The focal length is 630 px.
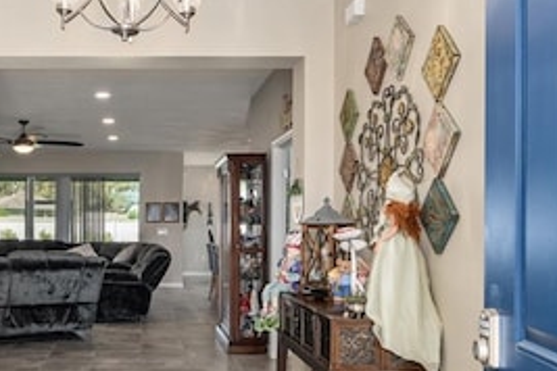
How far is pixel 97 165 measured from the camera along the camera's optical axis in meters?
12.2

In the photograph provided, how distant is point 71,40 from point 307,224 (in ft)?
6.15

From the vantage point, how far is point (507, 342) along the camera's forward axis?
1151mm

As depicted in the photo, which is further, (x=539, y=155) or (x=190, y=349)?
(x=190, y=349)

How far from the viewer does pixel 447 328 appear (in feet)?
8.61

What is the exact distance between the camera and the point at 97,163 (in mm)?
12144

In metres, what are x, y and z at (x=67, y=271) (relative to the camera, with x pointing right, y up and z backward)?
(-2.28, -0.94, -6.55)

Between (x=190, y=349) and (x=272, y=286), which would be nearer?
(x=272, y=286)

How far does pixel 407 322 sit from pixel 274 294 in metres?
1.39

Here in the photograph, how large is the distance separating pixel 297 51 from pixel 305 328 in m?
1.86

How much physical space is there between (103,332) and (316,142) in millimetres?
4387

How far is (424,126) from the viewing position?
9.30 ft

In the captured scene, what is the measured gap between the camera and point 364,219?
3.50 metres

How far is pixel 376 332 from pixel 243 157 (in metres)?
4.21

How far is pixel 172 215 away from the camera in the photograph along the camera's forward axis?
40.4 feet

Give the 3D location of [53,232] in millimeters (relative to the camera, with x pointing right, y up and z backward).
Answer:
(-4452, -919, -11940)

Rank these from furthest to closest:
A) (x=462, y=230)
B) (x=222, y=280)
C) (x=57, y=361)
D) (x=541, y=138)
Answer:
(x=222, y=280), (x=57, y=361), (x=462, y=230), (x=541, y=138)

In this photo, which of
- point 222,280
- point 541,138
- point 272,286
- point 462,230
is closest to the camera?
point 541,138

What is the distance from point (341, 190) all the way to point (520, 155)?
2.81 meters

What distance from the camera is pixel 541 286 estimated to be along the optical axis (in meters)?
1.07

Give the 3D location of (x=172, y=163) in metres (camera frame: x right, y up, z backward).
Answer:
(-2.13, 0.42, -12.43)

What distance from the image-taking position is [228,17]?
4.06m

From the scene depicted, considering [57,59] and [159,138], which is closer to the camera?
[57,59]
